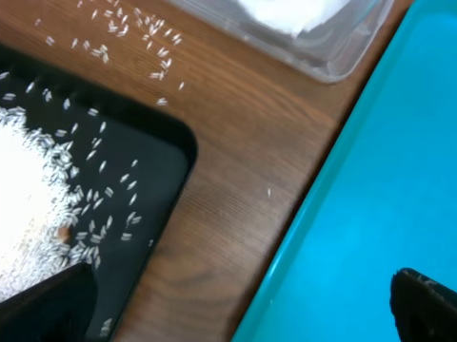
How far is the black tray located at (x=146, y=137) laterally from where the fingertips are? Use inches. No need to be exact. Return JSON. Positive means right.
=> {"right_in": -3}
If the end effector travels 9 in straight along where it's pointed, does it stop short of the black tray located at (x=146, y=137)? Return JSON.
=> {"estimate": false}
